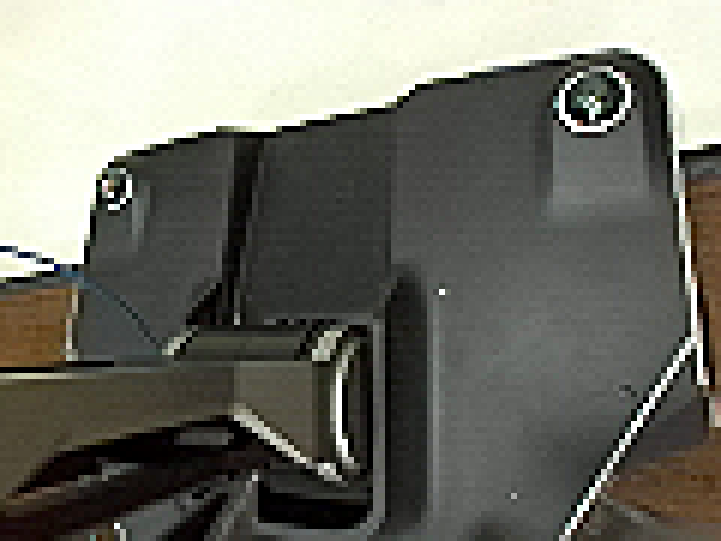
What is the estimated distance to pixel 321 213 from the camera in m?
0.577

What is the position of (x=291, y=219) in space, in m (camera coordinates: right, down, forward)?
(-0.076, -0.056, 0.592)

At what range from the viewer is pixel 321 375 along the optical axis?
1.269ft

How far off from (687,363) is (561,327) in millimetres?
85

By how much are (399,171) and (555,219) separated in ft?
0.469

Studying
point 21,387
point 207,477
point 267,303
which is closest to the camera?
point 21,387

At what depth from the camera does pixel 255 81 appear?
0.934 m

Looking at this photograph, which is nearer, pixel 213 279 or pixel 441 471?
pixel 441 471

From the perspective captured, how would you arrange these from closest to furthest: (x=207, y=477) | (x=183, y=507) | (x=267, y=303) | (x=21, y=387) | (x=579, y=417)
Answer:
(x=21, y=387) < (x=207, y=477) < (x=579, y=417) < (x=183, y=507) < (x=267, y=303)

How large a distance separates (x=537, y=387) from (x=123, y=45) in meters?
1.066

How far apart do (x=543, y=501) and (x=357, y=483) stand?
137 millimetres

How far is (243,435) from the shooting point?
366mm

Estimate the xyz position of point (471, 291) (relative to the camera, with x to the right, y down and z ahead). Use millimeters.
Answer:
(91, 17, 451)

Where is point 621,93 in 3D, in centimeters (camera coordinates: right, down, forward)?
(20.5, -14.0, 43.4)

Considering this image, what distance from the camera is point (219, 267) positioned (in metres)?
0.573

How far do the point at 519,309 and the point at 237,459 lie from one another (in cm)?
24.2

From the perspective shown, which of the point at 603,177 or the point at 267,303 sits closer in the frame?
the point at 603,177

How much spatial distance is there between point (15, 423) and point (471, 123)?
40.8 cm

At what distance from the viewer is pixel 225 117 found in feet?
3.111

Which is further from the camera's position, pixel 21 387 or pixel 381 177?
pixel 381 177

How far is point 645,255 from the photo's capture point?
1.360 ft

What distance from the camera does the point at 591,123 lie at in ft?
1.451

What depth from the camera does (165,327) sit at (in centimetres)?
58.5
